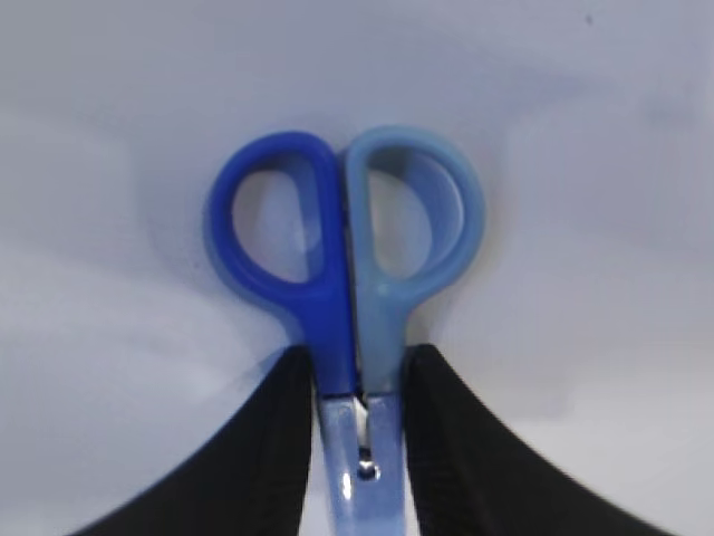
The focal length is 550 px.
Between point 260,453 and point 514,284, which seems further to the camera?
point 514,284

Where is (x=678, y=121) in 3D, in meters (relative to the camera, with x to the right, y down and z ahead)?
(0.063, -0.024, 0.108)

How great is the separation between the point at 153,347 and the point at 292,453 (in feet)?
0.137

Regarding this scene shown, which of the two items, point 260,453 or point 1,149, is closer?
point 260,453

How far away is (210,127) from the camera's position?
0.105 metres

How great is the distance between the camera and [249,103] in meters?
0.104

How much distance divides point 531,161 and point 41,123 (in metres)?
0.094

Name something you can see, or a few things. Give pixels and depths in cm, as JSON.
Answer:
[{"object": "scissors", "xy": [345, 256], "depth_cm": 10.7}]

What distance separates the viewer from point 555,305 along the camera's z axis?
0.118 meters

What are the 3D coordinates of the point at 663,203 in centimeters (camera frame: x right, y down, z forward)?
(6.2, -0.9, 11.3)

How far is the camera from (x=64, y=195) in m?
0.107

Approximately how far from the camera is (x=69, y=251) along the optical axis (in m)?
0.110

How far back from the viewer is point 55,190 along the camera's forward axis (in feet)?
0.351

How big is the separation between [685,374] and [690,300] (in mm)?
18

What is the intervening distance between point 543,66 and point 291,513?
93mm

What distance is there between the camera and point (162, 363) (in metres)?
0.118

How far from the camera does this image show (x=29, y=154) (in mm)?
105

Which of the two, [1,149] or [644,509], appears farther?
[644,509]
